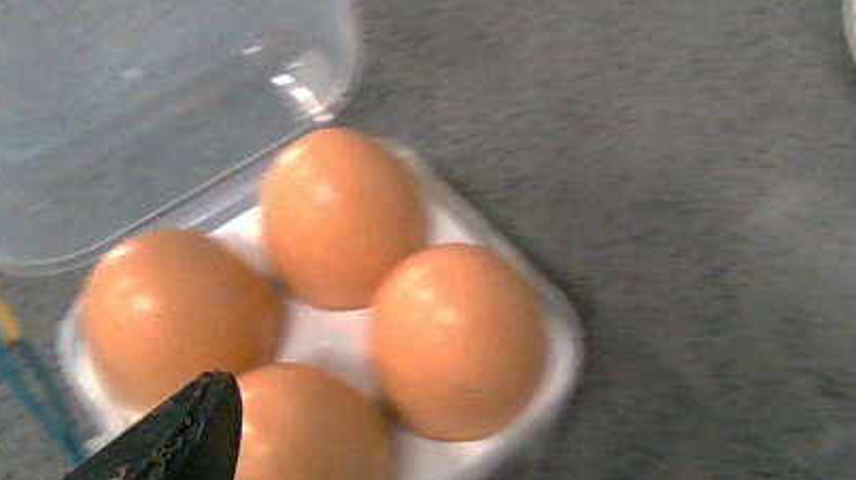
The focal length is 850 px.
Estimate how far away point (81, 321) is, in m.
0.201
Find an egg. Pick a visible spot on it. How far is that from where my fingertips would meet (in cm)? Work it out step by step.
Where the fingertips would meet: at (567, 402), depth ≈ 10.0 cm
Egg: at (340, 202), depth ≈ 20.8 cm
Forward = object depth - fingertip depth = 20.8 - 10.0 = 10.8 cm
Right of the fingertips ≈ -4.7 cm
Down from the fingertips ≈ -2.5 cm
Total distance = √(forward² + right² + down²) = √(10.8² + (-4.7)² + (-2.5)²) = 12.0 cm
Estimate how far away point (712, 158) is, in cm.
29.0
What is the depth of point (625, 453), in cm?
22.5
